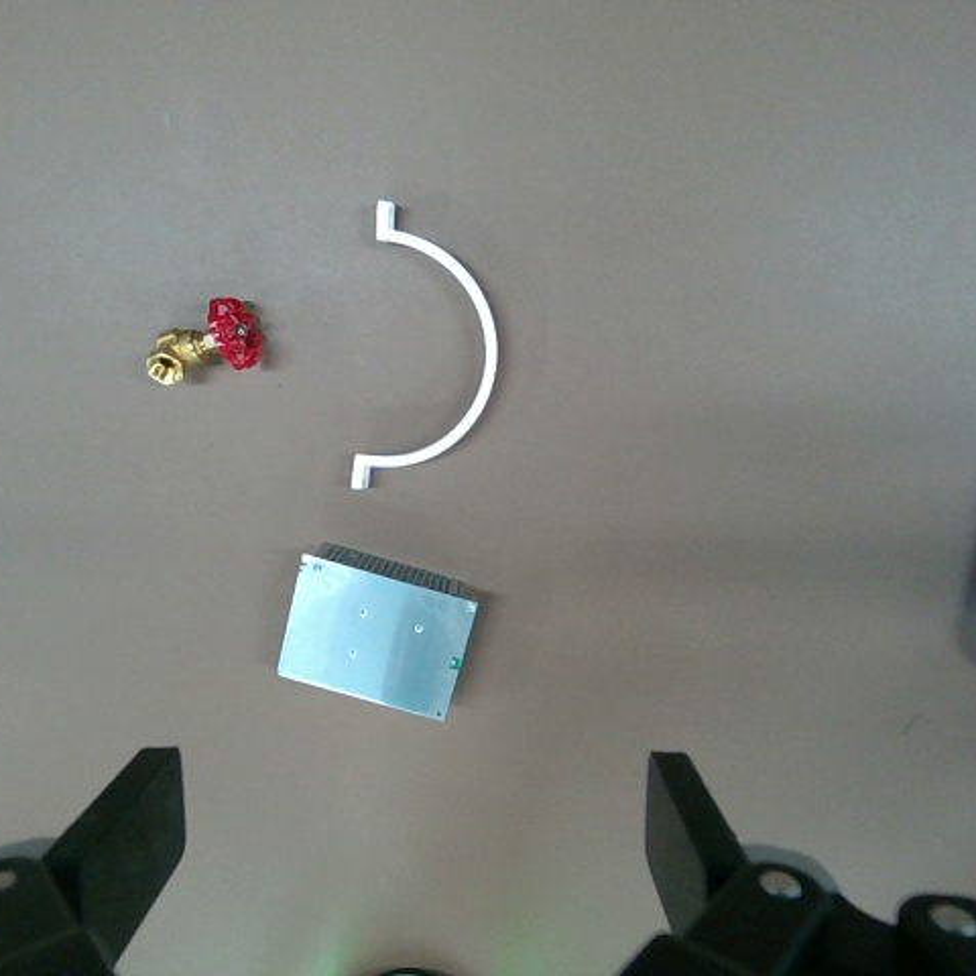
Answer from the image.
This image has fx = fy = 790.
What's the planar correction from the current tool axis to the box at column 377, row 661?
54 mm to the left and 94 mm down
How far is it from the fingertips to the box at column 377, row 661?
approx. 418 mm
